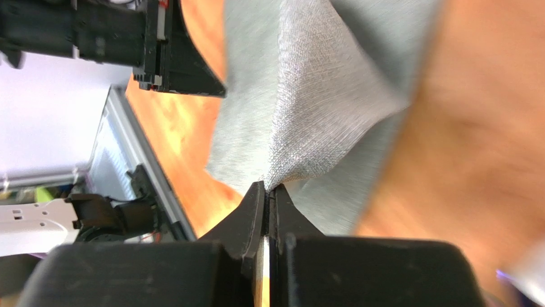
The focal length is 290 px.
the spot at pixel (102, 32) z-depth: 259 mm
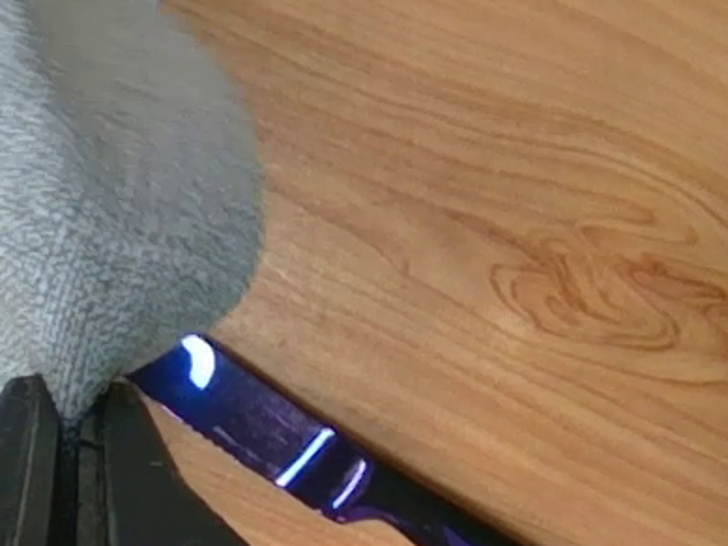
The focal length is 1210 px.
the spot at pixel (629, 30) z-depth: 278 mm
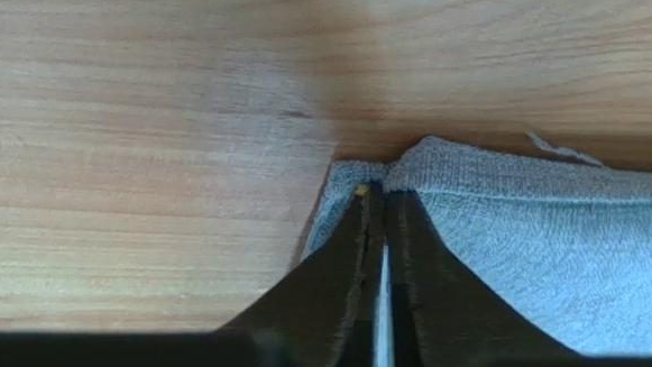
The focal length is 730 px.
the spot at pixel (493, 328) z-depth: 80 mm
